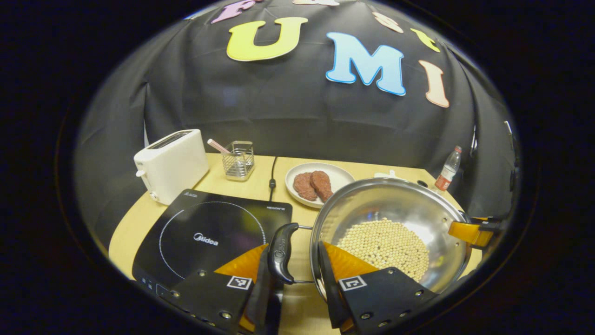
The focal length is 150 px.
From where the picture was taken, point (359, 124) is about 544 millimeters away.
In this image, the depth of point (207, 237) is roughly 200 millimeters.
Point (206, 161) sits 455 millimeters from the camera.
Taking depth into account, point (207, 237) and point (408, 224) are 371 millimeters apart.
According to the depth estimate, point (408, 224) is 209 millimeters from the camera.
